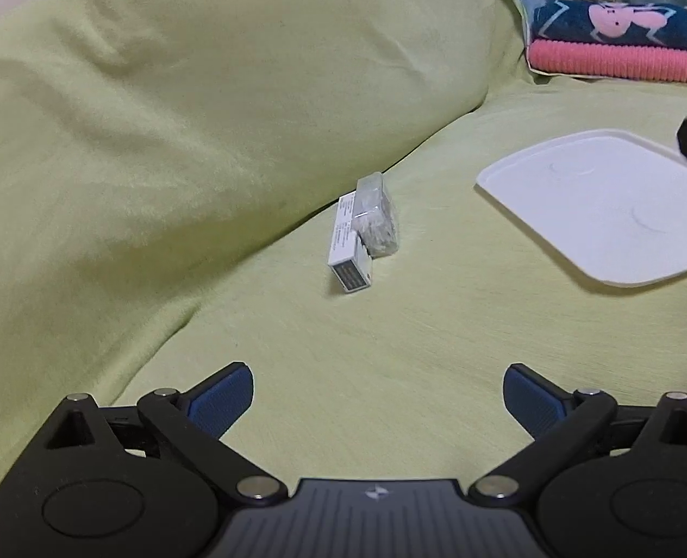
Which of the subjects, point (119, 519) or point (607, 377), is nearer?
point (119, 519)

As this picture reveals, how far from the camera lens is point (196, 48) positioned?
1.338 feet

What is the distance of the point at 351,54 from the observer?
539mm

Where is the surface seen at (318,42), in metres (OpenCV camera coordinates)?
(-0.042, -0.330, 0.503)

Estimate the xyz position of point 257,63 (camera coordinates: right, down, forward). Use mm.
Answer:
(-114, -271, 459)

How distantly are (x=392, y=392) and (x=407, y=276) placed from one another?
0.433 ft

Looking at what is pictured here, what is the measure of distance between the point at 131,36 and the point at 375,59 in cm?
36.5

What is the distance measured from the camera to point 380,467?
0.729 feet

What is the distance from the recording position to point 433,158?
583mm

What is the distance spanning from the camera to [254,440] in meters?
0.274

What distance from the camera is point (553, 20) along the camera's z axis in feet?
2.576

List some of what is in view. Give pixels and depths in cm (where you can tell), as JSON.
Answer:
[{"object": "clear-wrapped packet", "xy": [376, 215]}, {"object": "small white box", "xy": [348, 253], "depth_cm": 37.5}, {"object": "green-covered sofa seat", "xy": [432, 332], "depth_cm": 30.4}, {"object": "white tray", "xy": [617, 201], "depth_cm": 32.1}]

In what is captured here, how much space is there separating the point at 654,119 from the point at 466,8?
0.480 meters

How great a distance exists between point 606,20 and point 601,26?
22mm

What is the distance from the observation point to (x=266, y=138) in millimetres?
492

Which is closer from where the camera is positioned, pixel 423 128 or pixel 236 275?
pixel 236 275

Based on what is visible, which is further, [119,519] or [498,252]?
[498,252]

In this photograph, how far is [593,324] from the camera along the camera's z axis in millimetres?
241
